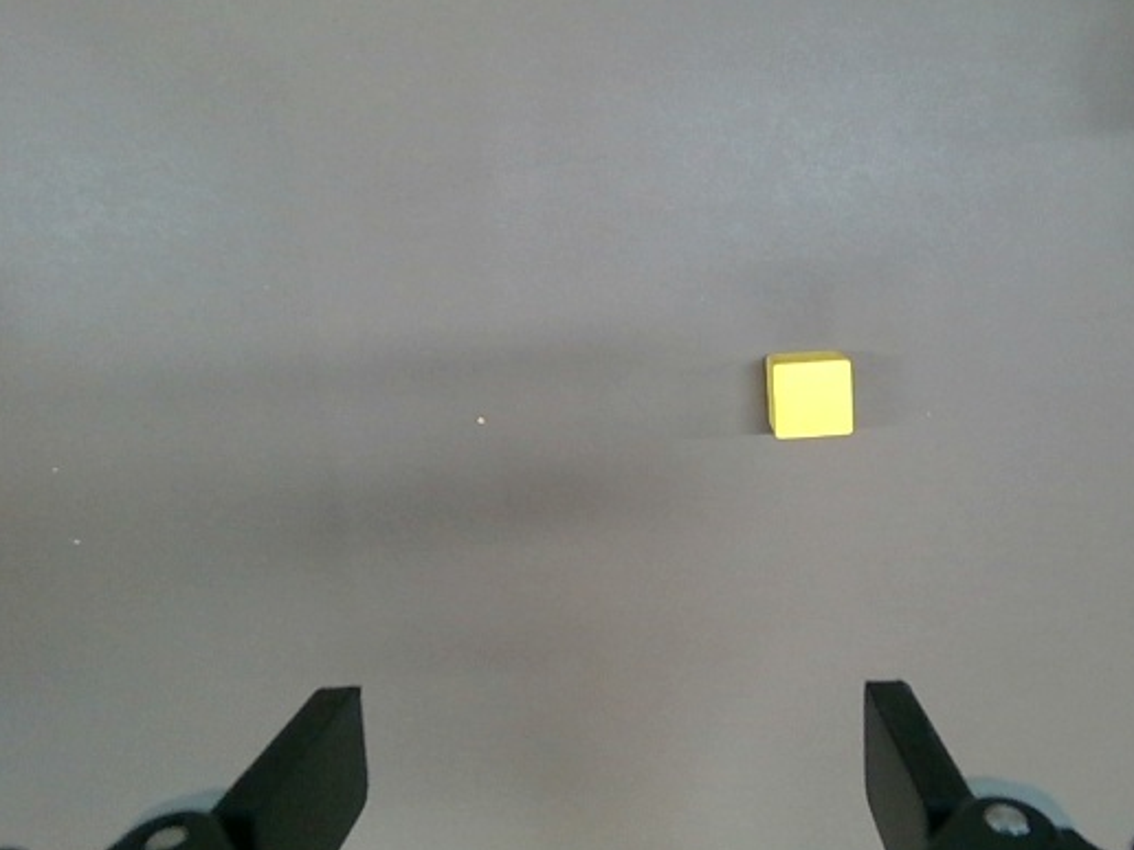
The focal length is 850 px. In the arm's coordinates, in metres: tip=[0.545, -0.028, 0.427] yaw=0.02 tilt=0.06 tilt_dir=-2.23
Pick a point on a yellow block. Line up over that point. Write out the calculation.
Yellow block: pixel (809, 385)
Going straight down, the gripper lands at: (674, 374)
Gap right in the image ≈ 0.087 m
Gap up in the image ≈ -0.002 m
Image right, in the arm's axes = (cos(yaw), sin(yaw)) = (cos(0.02), sin(0.02)) = (1.000, 0.020)
Image up, in the arm's axes = (-sin(yaw), cos(yaw)) = (-0.020, 1.000)
Move = gap right × image right + gap up × image up = 0.087 × (1.000, 0.020) + (-0.002) × (-0.020, 1.000) = (0.087, 0.000) m
Goal = tip + move = (0.545, -0.028) + (0.087, 0.000) = (0.632, -0.028) m
Length of the move = √(0.087² + 0.000²) = 0.087 m
Lined up before moving (within 0.02 m)? 0.087 ≥ 0.02, so no
